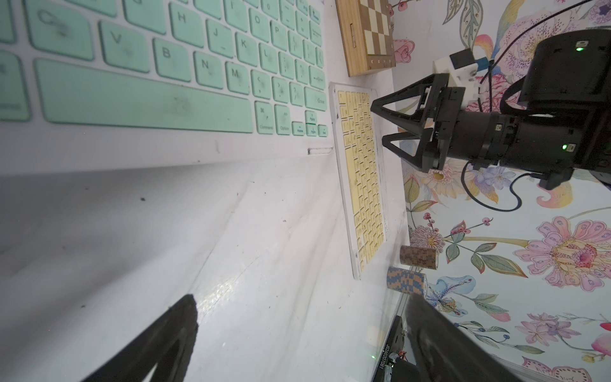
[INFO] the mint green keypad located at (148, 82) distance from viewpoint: 8.7cm
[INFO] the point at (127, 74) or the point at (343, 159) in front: the point at (127, 74)
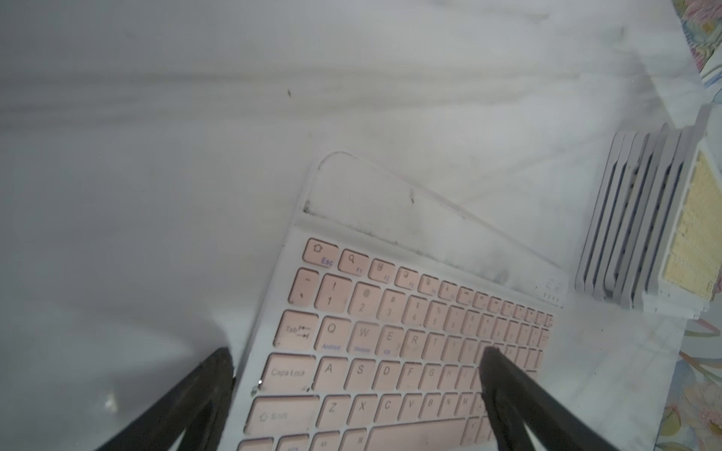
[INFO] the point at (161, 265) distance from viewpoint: 8.3cm
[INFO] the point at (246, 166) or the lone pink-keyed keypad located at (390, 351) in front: the point at (246, 166)
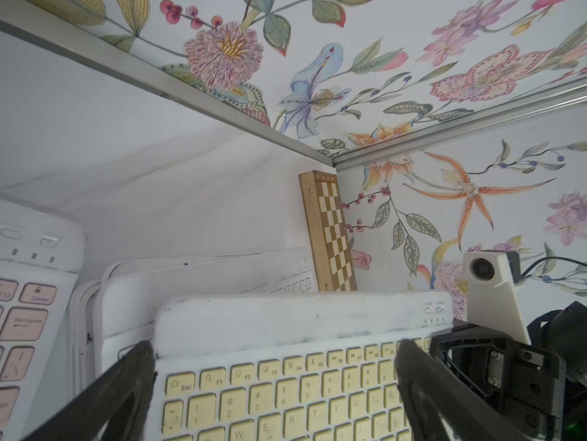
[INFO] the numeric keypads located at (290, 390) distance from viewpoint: 14.5cm
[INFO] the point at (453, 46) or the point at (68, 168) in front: the point at (68, 168)
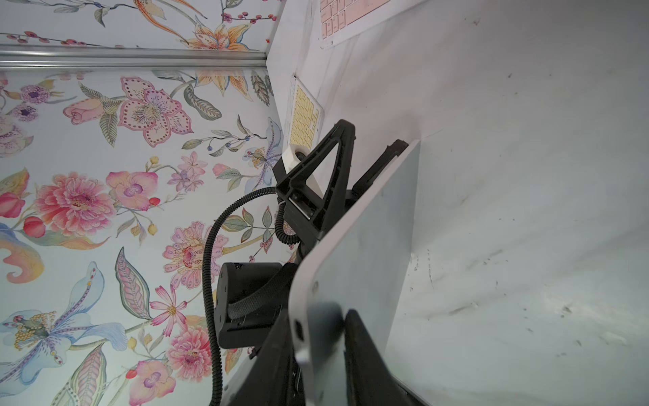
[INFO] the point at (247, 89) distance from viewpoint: 67.4cm
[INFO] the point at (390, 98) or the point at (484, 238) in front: the point at (484, 238)
